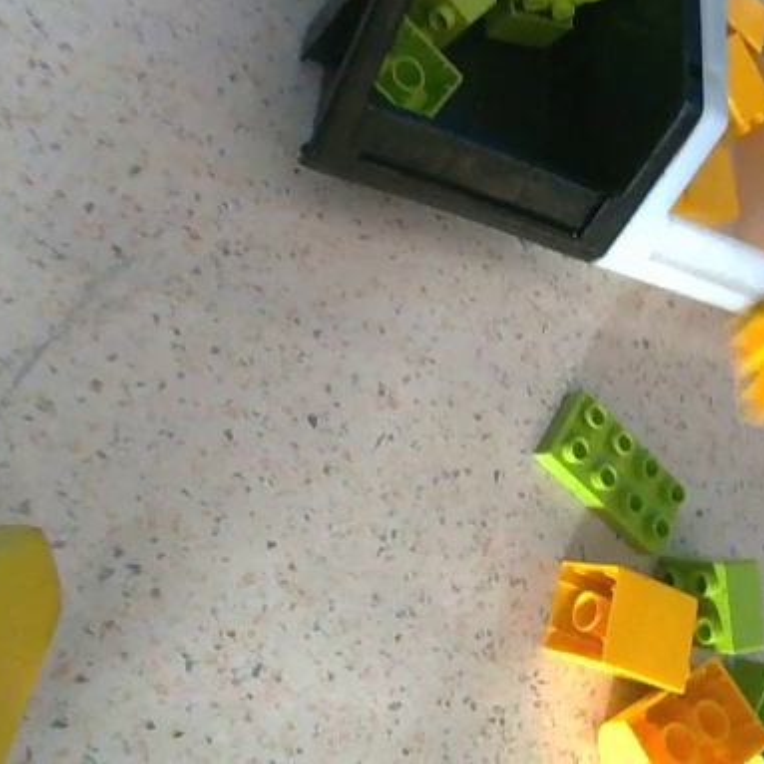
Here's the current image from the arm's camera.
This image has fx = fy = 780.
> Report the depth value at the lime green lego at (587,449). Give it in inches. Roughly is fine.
11 in
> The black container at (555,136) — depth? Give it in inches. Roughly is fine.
13 in
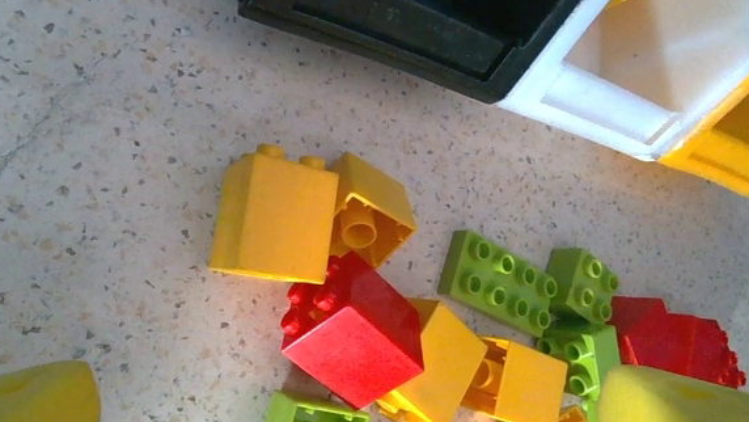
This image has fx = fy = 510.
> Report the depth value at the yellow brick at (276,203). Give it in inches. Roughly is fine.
6 in
